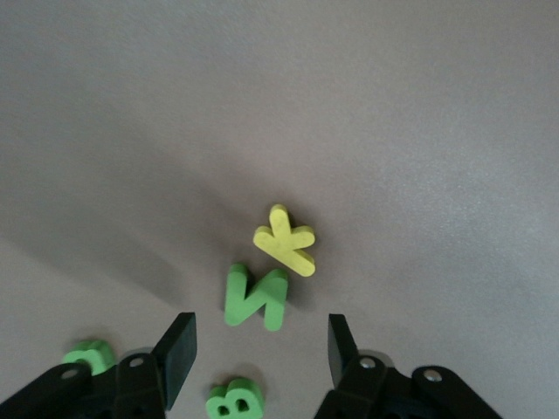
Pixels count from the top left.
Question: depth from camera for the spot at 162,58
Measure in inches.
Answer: About 5.6 in

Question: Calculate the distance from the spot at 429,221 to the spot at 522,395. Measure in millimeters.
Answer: About 125 mm

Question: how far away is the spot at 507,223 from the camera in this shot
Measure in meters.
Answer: About 0.160 m

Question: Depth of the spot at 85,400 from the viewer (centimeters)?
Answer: About 10.2 cm

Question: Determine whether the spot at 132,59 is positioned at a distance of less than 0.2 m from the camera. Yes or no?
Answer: Yes

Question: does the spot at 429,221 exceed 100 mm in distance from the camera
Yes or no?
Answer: Yes

